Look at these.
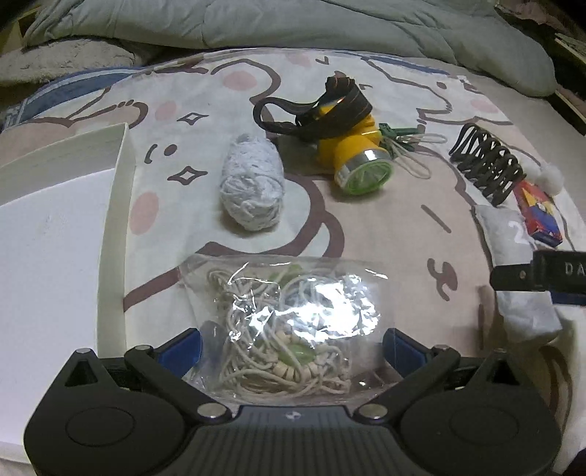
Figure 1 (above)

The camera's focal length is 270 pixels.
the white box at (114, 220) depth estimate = 16 cm
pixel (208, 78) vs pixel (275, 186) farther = pixel (208, 78)
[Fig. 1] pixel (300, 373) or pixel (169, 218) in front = pixel (300, 373)
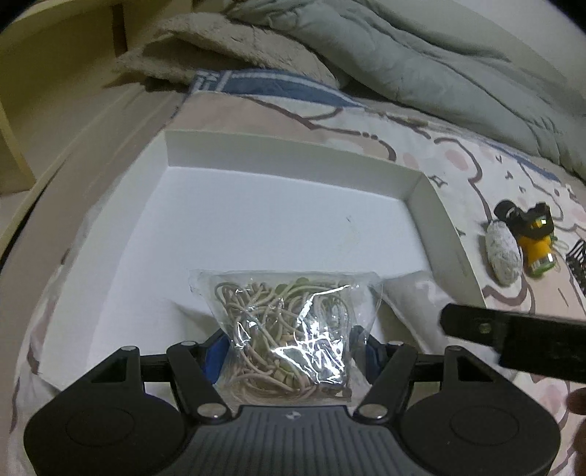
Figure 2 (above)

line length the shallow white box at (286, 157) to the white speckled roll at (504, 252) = 28 cm
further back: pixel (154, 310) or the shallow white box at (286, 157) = the shallow white box at (286, 157)
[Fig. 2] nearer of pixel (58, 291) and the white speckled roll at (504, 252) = pixel (58, 291)
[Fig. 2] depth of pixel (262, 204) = 28 cm
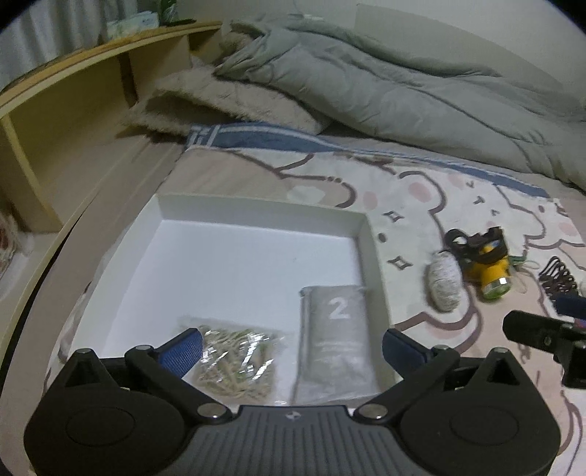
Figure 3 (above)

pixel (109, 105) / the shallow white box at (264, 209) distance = 80 cm
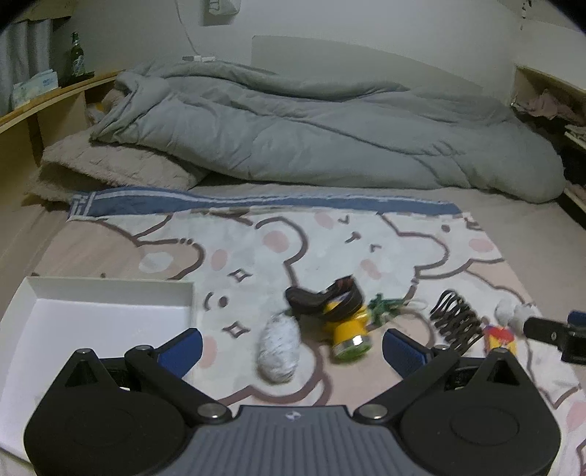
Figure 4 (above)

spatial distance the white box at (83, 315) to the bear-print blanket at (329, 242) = 44 cm
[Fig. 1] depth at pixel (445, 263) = 20 cm
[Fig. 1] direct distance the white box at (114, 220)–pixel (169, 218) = 5 cm
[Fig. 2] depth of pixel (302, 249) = 25 cm
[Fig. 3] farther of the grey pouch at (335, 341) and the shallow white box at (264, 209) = the shallow white box
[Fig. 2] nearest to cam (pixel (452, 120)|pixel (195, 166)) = pixel (195, 166)
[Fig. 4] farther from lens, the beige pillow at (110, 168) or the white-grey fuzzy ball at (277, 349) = the beige pillow
